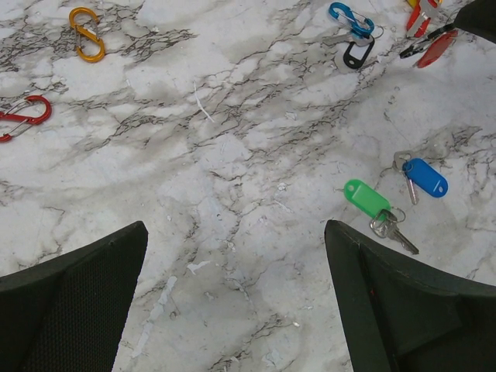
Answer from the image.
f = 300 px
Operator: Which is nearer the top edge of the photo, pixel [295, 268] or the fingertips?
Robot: the fingertips
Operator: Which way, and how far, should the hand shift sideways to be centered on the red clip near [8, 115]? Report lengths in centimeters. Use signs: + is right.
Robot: -18.2
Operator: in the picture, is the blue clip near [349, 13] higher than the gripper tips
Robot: yep
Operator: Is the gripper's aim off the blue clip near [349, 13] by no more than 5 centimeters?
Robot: nope
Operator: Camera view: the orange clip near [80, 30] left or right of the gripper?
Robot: left
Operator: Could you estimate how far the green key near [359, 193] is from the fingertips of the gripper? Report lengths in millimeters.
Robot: 165
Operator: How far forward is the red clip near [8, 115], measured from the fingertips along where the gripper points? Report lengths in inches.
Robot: 4.6
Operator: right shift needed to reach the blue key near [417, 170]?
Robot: yep
